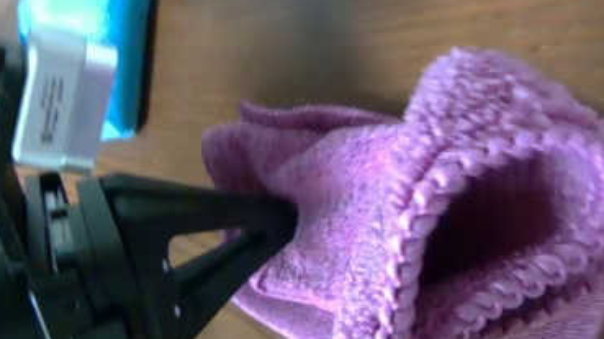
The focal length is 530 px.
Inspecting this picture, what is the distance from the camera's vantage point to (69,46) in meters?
0.17

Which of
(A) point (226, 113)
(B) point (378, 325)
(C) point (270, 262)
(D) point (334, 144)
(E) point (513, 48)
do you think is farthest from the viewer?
(A) point (226, 113)

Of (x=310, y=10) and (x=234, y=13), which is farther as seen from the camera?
(x=234, y=13)

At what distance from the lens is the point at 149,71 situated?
0.36 m

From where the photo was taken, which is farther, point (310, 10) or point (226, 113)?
point (226, 113)

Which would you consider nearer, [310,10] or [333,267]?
[333,267]

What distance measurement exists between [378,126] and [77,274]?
11.6cm

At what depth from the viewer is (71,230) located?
0.19 meters

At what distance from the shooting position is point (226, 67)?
29.9 cm

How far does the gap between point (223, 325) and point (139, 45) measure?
0.19 metres

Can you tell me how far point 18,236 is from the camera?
182 millimetres

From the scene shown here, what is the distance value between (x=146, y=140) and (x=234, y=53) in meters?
0.10

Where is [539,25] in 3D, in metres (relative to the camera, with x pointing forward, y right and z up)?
(0.170, 0.079, 0.048)

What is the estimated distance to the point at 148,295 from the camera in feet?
0.64

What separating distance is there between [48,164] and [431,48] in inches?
5.48

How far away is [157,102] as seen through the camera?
35.3cm

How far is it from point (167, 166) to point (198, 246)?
0.201 feet

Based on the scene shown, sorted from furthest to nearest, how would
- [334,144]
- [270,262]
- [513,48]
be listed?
[270,262] > [334,144] > [513,48]

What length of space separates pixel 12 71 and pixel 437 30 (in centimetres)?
14.3

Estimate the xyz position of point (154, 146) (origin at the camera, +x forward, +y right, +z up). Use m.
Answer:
(0.351, -0.092, 0.014)

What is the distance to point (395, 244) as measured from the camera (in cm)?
7.9

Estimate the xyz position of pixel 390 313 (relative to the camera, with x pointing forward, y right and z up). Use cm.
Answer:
(7.4, 1.3, -2.1)

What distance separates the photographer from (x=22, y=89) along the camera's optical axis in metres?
0.17
